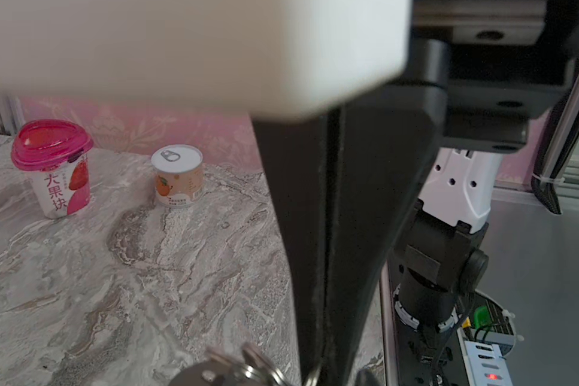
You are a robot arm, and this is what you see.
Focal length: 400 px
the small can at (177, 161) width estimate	0.068 m.
